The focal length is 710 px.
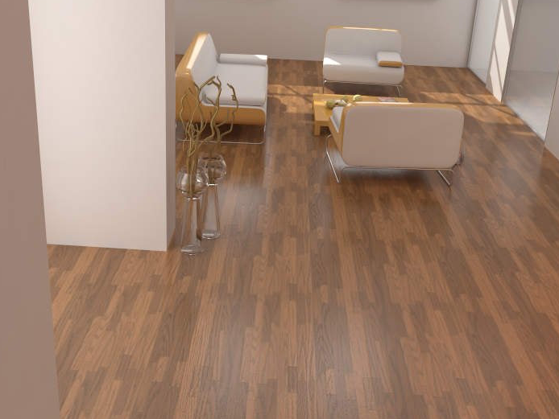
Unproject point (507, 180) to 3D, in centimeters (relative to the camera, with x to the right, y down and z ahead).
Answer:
(186, -24, 596)

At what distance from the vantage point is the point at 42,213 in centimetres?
205

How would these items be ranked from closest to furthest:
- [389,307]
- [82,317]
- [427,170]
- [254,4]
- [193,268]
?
[82,317], [389,307], [193,268], [427,170], [254,4]

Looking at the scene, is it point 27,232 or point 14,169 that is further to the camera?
point 27,232

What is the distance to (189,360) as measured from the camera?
3.46 m

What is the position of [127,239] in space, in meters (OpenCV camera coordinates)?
(-0.95, 0.19, 4.45)

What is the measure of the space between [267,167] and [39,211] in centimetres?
398

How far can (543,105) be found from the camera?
6.99 metres

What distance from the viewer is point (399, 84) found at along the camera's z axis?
887 centimetres

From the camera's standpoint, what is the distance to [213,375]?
11.1 feet

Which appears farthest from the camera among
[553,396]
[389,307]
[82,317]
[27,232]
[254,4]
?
[254,4]

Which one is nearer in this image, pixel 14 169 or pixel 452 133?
pixel 14 169

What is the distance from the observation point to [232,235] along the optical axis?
4.74 m

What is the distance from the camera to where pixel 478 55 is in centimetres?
941

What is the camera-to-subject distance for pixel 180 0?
31.5 feet

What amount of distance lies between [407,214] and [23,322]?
3.66m

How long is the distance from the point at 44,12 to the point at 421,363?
9.02ft

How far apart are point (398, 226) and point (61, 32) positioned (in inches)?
101

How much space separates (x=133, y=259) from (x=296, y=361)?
4.47ft

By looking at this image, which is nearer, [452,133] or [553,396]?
[553,396]

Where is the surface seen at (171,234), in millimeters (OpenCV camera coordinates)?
(-706, 164, 4663)

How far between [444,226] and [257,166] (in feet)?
5.47

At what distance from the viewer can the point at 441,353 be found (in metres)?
3.65
